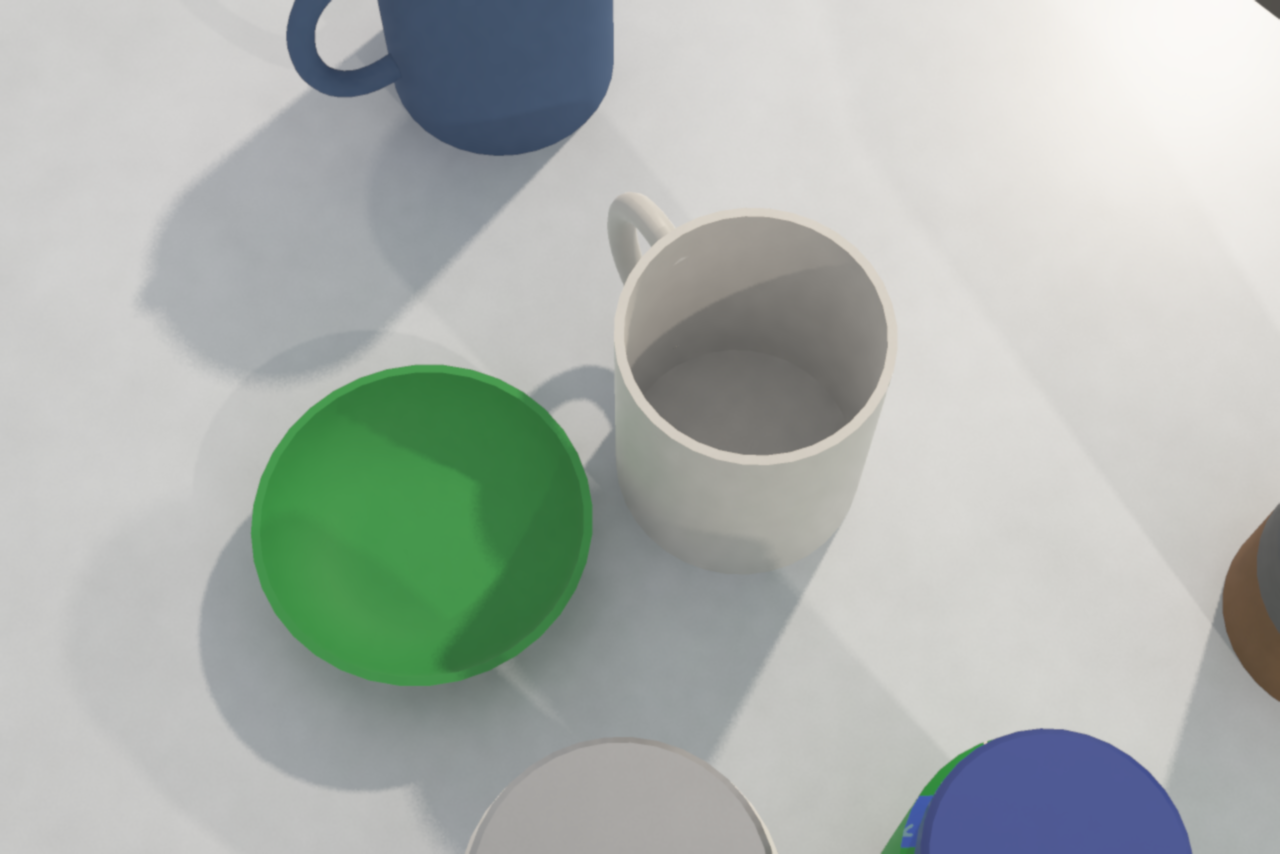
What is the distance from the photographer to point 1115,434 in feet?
2.266

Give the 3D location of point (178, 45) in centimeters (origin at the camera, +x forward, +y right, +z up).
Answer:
(75.0, -17.8, 14.7)

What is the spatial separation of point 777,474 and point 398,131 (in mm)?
239

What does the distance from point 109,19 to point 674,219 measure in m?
0.235

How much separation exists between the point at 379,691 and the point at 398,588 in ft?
0.116

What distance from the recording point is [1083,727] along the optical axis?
2.133 ft

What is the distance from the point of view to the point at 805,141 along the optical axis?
73.6cm

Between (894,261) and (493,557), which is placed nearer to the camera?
(493,557)

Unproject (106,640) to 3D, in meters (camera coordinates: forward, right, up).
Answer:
(0.660, -0.181, -0.072)

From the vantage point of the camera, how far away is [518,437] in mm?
673

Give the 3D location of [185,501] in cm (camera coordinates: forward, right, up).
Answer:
(67.9, -15.8, -2.6)

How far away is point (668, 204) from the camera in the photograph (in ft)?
2.379

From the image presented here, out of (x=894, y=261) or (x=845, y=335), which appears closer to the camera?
(x=845, y=335)

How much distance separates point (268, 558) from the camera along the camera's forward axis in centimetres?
64.6

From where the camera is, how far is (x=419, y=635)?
0.656m

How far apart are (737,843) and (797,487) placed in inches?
5.53

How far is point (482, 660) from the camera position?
63.7cm

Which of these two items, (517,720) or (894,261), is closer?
(517,720)

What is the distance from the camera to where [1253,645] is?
0.644 metres

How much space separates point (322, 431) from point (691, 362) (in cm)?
13.3

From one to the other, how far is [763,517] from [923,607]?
8.2 centimetres
